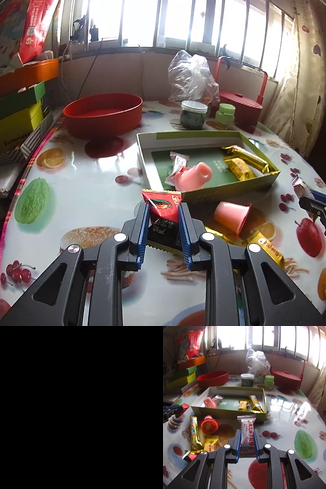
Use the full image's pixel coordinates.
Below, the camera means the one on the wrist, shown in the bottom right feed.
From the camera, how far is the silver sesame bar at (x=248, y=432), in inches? It's roughly 4.4 inches from the lens.
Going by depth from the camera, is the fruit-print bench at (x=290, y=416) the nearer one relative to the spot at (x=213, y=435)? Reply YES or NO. NO
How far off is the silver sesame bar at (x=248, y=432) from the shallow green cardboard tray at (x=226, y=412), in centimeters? Roughly 11.6 centimeters.
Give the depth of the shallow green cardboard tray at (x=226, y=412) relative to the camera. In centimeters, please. Estimated at 21.0 centimeters.
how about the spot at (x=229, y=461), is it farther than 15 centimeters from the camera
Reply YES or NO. NO
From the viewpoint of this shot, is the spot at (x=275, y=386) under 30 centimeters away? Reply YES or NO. NO
